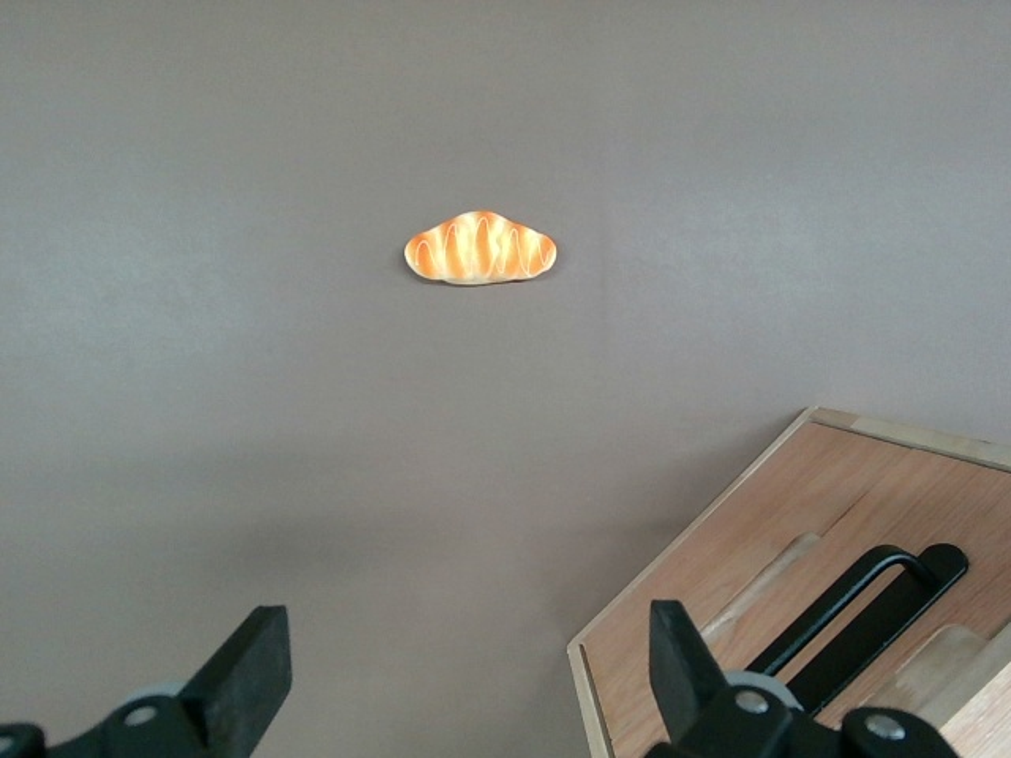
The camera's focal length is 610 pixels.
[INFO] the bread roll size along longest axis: 5.2 inches
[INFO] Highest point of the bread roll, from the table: 1.2 inches
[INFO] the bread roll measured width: 2.4 inches
